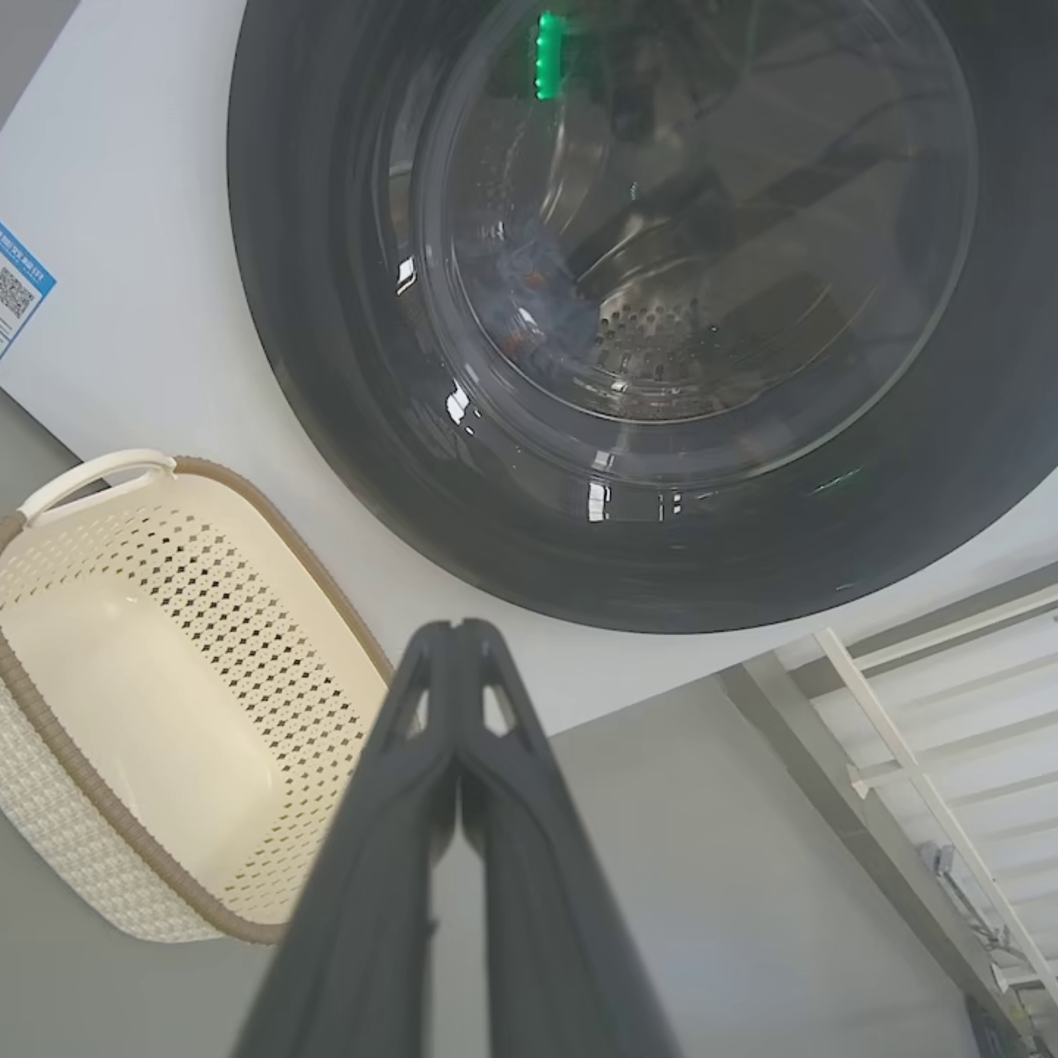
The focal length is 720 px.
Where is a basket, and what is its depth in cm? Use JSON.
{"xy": [160, 670], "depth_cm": 55.1}
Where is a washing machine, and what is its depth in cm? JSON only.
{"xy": [689, 313], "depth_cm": 45.5}
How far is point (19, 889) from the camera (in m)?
0.405
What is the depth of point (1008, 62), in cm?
31.0
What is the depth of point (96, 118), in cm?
41.4
